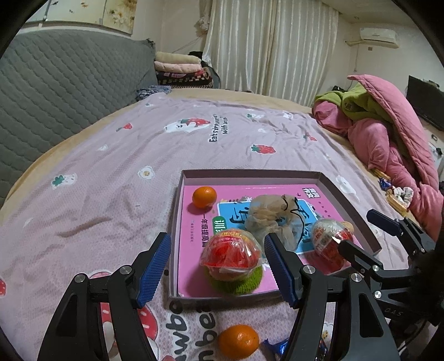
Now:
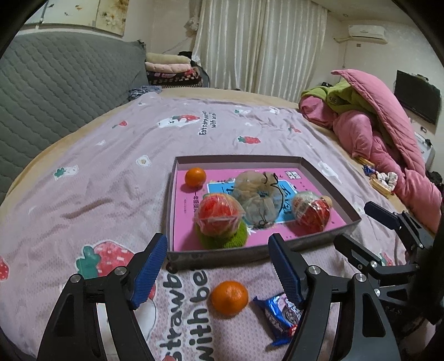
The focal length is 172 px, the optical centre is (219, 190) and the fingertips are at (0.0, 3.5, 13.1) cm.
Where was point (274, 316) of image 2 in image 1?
out of view
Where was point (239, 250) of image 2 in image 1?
[253, 296]
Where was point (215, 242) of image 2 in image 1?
[226, 285]
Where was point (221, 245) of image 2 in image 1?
[233, 290]
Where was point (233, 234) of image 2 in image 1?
[248, 277]
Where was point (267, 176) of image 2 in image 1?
[288, 201]
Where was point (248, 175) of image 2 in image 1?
[265, 199]
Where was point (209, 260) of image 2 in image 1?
[218, 304]
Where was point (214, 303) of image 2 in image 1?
[221, 347]
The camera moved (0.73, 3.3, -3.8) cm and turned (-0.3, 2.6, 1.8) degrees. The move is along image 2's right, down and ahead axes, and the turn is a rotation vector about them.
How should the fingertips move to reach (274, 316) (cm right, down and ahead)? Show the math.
Match in image 1: out of view, so can't triangulate
Estimated depth ≈ 13.1 cm
Right of the camera ≈ 5.6 cm
Down from the camera ≈ 12.7 cm
From the fingertips = (right, down, depth) - fingertips = (5.6, 12.7, 13.1) - (0.0, 3.5, 13.1) = (5.6, 9.2, 0.0) cm
If I closed now, would that point be between the fingertips? no
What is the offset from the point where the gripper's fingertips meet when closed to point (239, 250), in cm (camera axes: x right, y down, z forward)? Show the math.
Match in image 1: (253, 296)
Lens distortion: too large to triangulate
Estimated depth ≈ 17.6 cm
Right of the camera ≈ 2.2 cm
Down from the camera ≈ 6.4 cm
From the fingertips = (right, down, depth) - fingertips = (2.2, 6.4, 17.6) - (0.0, 3.5, 13.1) = (2.2, 2.9, 4.5) cm
If I closed now, would that point be between the fingertips? no
